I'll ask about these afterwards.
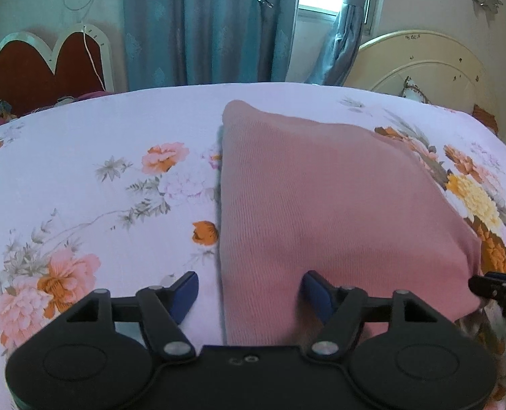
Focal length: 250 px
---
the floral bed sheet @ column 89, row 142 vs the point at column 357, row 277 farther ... The floral bed sheet @ column 89, row 142
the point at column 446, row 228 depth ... 19 centimetres
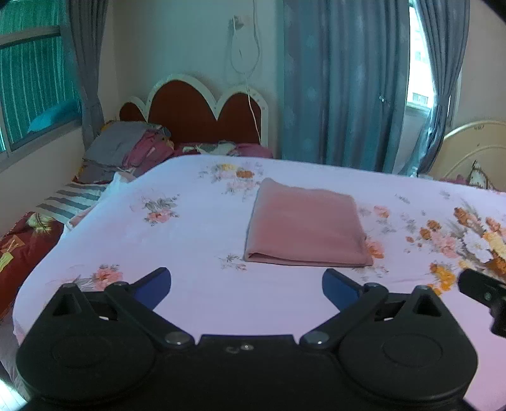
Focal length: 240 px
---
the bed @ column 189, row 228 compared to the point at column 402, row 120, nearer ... The bed @ column 189, row 228
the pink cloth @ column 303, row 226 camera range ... 47 centimetres
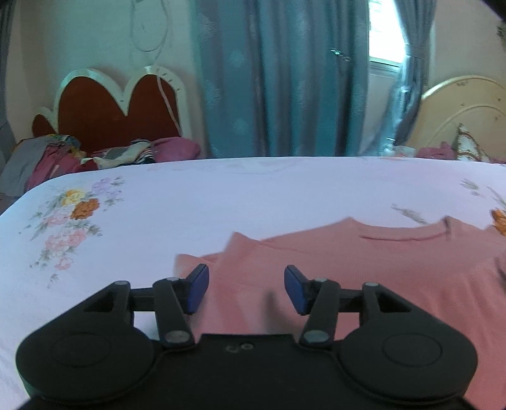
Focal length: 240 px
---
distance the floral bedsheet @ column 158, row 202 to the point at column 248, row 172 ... 17 centimetres
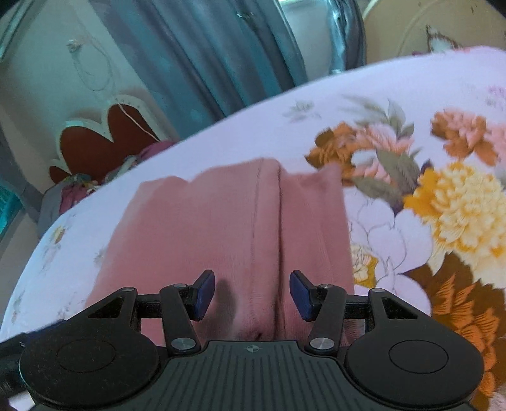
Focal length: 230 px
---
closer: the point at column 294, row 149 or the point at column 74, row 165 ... The point at column 294, row 149
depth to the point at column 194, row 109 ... 116 centimetres
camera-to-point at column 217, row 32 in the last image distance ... 86 centimetres
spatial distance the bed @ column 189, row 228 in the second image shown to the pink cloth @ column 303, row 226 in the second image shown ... 24 centimetres
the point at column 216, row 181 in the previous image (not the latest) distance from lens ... 40 centimetres
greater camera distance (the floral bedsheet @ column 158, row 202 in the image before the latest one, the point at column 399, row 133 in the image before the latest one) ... The point at column 399, row 133 in the image before the latest one
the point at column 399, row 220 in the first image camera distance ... 19 centimetres
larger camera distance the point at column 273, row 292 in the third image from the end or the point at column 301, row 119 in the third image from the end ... The point at column 301, row 119 in the third image from the end
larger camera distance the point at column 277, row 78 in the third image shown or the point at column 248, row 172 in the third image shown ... The point at column 277, row 78 in the third image shown
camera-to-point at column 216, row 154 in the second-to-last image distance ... 124 centimetres
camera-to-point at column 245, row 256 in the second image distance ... 42 centimetres
